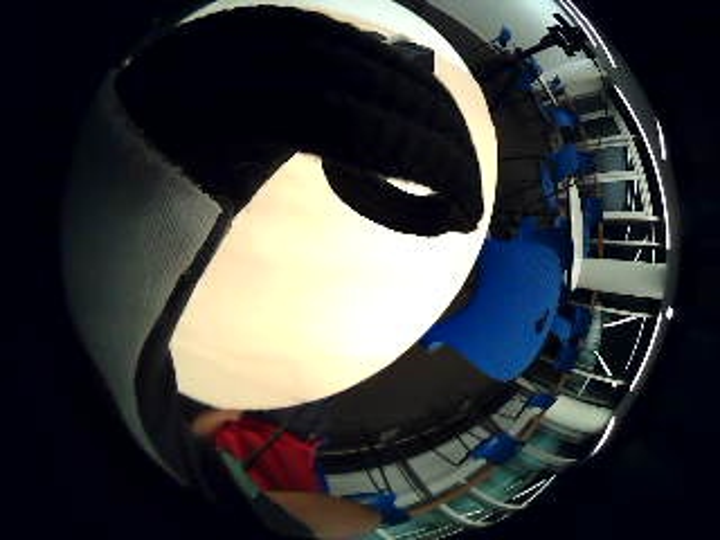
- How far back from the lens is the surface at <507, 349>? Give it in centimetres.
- Estimated at 37.4 centimetres.
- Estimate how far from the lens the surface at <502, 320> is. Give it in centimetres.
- It's 42.4 centimetres away.
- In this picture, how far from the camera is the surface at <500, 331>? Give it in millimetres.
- Estimated at 415 millimetres.
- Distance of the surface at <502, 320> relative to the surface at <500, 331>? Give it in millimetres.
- Roughly 37 millimetres.
